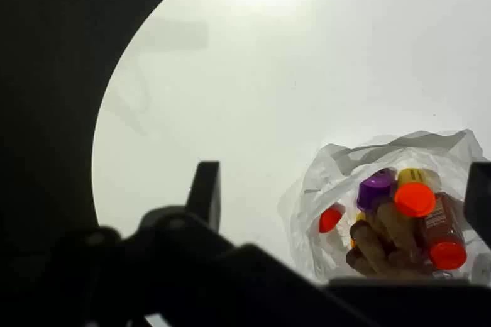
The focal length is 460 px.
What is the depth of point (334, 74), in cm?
62.0
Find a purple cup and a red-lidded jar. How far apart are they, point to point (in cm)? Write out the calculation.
Purple cup: at (377, 185), depth ≈ 62.5 cm
Red-lidded jar: at (439, 225), depth ≈ 59.3 cm
Offset across the image ≈ 8.4 cm
Depth offset = 62.5 - 59.3 = 3.2 cm
Straight-line distance = √(offset across the image² + depth offset²) = √(8.4² + 3.2²) = 9.0 cm
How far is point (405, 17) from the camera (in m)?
0.57
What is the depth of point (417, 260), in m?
0.58
